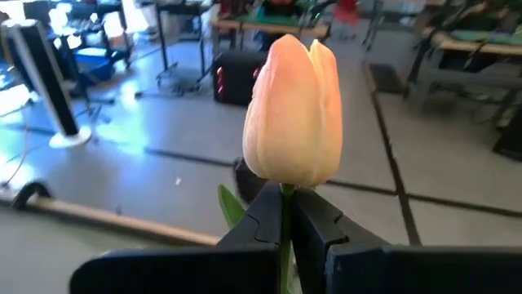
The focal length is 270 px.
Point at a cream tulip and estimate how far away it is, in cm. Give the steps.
Location: (292, 131)
Edges: (285, 183), (307, 49)
Size in the image = sqrt((307 - 285)^2 + (183 - 49)^2) = 136 px
Real size: about 4.5 cm
Depth = focal length * real size / size in the image = 270 * 4.5 / 136 = 8.9 cm
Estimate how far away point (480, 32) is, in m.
2.787
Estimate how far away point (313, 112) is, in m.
0.085
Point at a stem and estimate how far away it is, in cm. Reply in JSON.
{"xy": [287, 188], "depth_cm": 9.4}
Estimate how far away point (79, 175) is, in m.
1.942
